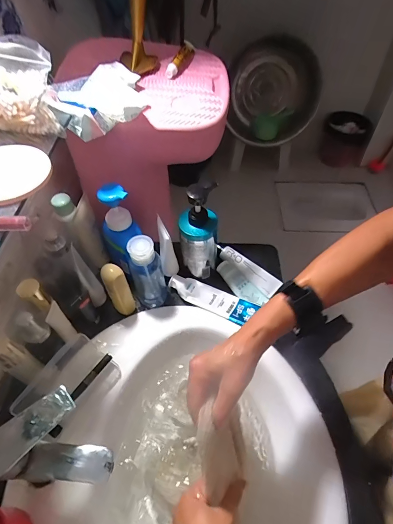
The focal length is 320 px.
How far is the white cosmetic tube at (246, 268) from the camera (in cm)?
68.7
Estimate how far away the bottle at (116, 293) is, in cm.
59.3
